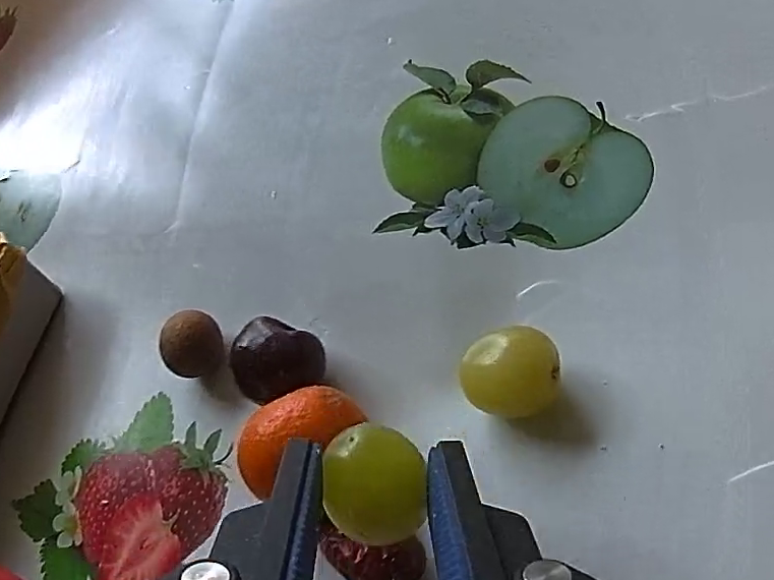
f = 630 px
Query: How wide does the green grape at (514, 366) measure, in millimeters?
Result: Approximately 27 mm
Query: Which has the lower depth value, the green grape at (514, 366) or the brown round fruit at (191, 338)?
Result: The green grape
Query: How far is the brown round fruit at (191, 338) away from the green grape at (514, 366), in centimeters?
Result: Approximately 10.3 cm
